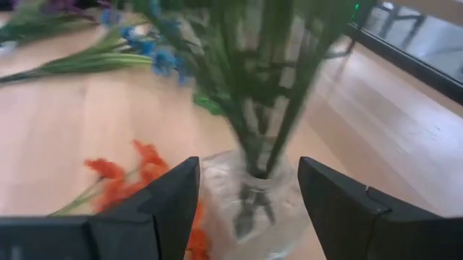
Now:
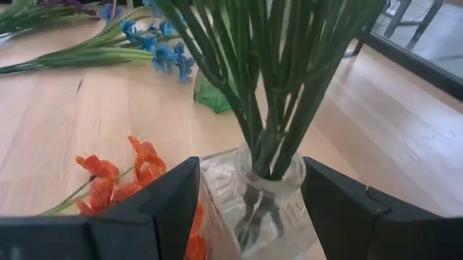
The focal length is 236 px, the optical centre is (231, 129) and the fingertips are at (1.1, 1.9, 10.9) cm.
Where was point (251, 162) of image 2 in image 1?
[244, 163]
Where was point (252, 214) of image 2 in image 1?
[247, 208]
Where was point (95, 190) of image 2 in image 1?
[104, 190]
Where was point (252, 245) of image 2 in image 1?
[245, 235]
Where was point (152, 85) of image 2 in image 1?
[152, 89]
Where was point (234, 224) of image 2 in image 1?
[231, 218]
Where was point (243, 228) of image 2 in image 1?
[239, 220]
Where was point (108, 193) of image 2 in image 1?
[116, 192]
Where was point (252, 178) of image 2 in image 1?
[245, 176]
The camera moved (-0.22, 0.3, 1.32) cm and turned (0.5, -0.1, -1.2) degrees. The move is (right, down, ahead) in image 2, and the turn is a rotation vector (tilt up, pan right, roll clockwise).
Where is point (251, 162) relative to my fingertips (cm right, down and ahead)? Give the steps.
Match in image 1: (244, 163)
Lens distortion: small
With the camera's turn undone = (244, 163) rotated by (-0.5, 0.1, 1.2) degrees = (244, 165)
Disparity in x = 244 - 251 = -7 px, too small to triangulate
Depth ≈ 9.8 cm
Right of the camera = (x - centre x) · depth / focal length = (251 - 231) · 9.8 / 236 = 0.8 cm
Down from the camera = (y - centre y) · depth / focal length = (162 - 129) · 9.8 / 236 = 1.4 cm
From the fingertips = (right, down, depth) - fingertips = (0.8, 1.4, 9.8) - (1.1, 1.9, 10.9) = (-0.3, -0.5, -1.1) cm
Would the fingertips close on that exact spot? yes
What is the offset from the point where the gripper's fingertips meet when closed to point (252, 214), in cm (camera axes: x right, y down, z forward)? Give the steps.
Match in image 1: (247, 208)
Lens distortion: small
With the camera's turn undone = (247, 208) rotated by (-0.5, 0.1, 1.2) degrees = (246, 211)
Disparity in x = 246 - 252 = -6 px, too small to triangulate
Depth ≈ 10.4 cm
Right of the camera = (x - centre x) · depth / focal length = (252 - 231) · 10.4 / 236 = 0.9 cm
Down from the camera = (y - centre y) · depth / focal length = (214 - 129) · 10.4 / 236 = 3.7 cm
From the fingertips = (right, down, depth) - fingertips = (0.9, 3.7, 10.4) - (1.1, 1.9, 10.9) = (-0.2, 1.8, -0.5) cm
Would the fingertips close on that exact spot? maybe
